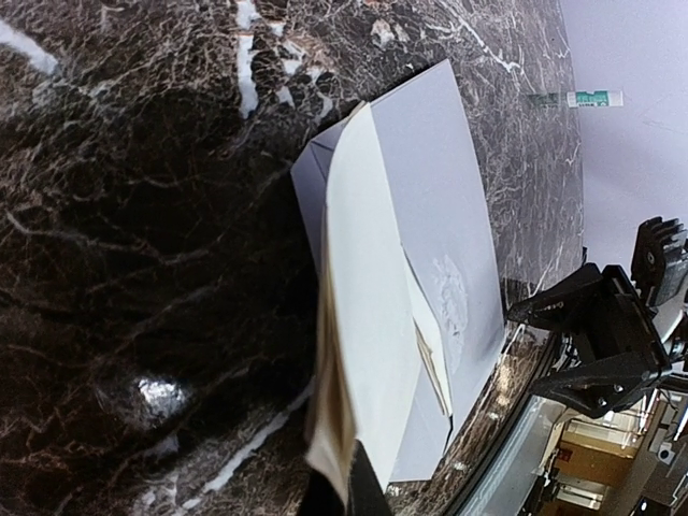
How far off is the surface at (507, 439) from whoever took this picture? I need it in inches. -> 14.0 inches
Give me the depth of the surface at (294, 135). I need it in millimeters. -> 109 millimeters
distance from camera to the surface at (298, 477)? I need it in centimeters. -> 12.6 centimeters
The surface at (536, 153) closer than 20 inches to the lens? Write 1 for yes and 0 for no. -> 1
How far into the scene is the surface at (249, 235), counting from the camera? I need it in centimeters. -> 10.3 centimeters
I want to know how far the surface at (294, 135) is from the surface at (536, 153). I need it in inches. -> 11.5 inches
